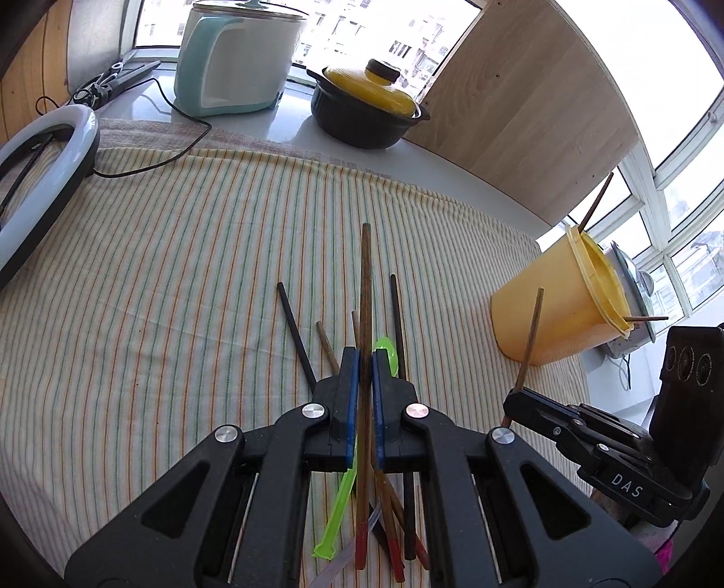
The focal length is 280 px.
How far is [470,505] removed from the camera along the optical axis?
0.138ft

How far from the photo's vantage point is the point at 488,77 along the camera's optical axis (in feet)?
1.134

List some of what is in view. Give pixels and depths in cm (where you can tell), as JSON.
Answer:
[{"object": "lidded pot", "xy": [367, 109], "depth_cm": 29.9}, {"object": "rice cooker", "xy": [235, 59]}, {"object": "striped cloth", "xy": [181, 253], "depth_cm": 18.0}, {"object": "plastic spoon", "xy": [389, 355]}]

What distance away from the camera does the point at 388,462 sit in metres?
0.063

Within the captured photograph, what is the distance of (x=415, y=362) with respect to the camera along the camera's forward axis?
0.229m

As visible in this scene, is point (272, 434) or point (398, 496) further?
point (398, 496)

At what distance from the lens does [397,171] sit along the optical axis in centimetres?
38.3

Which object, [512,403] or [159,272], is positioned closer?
[512,403]

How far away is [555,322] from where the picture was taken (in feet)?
0.729

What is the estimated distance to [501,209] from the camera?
1.667ft

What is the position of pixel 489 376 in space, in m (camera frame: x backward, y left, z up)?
(-0.261, -0.133, -0.095)

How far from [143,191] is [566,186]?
2.697ft

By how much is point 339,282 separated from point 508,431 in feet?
0.613

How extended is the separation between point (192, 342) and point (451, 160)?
1.761 feet

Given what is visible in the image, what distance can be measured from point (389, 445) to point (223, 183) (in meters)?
0.254

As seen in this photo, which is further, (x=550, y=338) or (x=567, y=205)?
(x=567, y=205)

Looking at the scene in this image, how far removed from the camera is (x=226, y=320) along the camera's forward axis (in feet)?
0.579

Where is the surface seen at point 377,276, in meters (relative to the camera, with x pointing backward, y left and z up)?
(-0.257, -0.014, 0.009)
